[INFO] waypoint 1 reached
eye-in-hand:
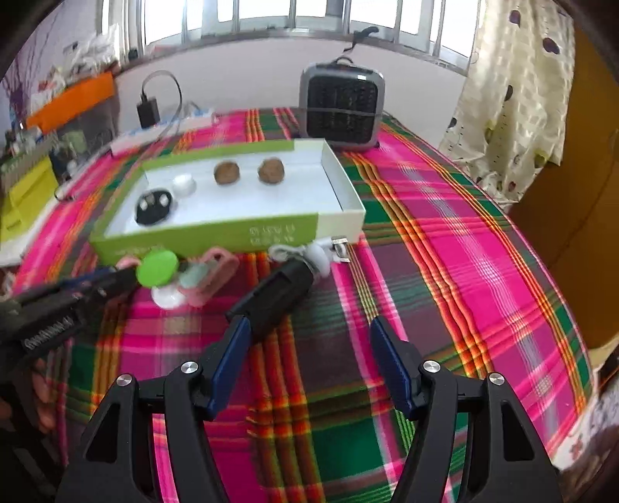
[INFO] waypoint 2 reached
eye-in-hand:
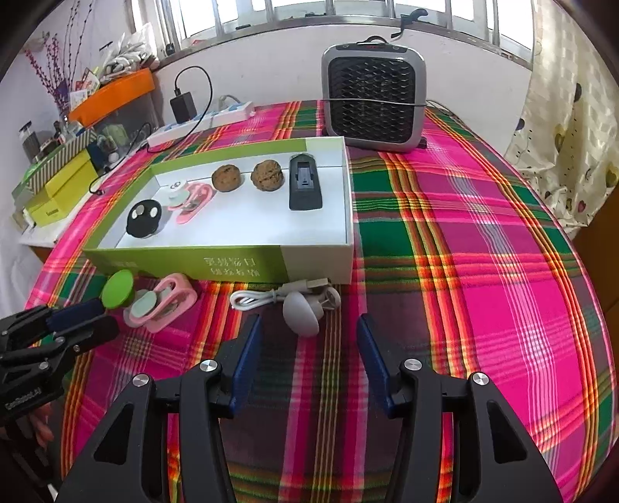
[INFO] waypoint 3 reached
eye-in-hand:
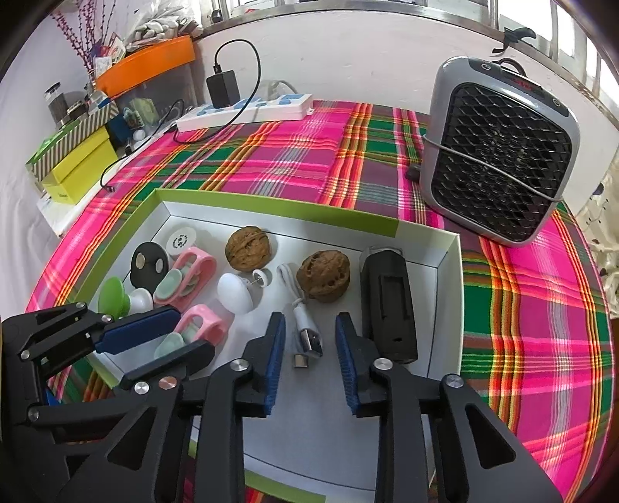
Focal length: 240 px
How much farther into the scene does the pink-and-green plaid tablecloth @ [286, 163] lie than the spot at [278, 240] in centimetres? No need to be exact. About 7cm
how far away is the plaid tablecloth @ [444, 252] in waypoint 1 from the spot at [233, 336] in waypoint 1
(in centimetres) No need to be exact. About 20cm
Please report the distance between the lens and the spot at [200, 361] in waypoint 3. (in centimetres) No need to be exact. About 11cm
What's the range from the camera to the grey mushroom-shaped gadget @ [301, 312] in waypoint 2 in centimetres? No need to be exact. About 11cm
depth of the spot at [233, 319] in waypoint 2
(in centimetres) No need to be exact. About 14cm
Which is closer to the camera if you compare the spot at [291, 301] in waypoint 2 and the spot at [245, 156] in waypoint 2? The spot at [291, 301] in waypoint 2
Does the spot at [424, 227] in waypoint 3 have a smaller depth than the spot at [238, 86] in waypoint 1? Yes
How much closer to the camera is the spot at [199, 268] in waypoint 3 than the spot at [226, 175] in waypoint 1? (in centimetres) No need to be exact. 9cm
